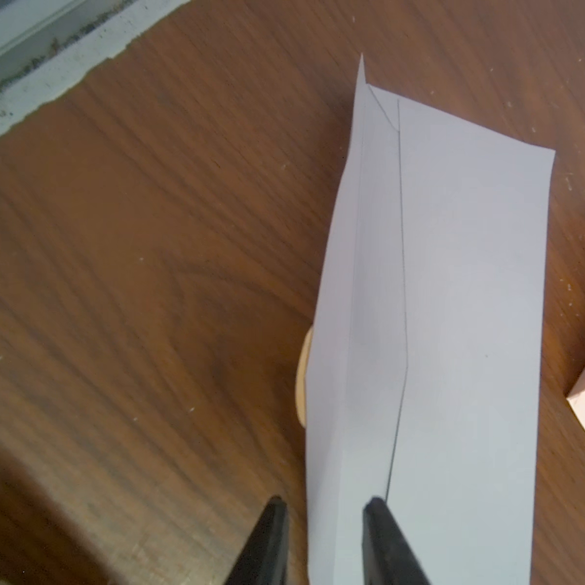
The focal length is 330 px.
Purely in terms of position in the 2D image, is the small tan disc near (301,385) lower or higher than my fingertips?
higher
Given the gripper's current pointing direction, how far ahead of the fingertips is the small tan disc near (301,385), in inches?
~1.6 inches
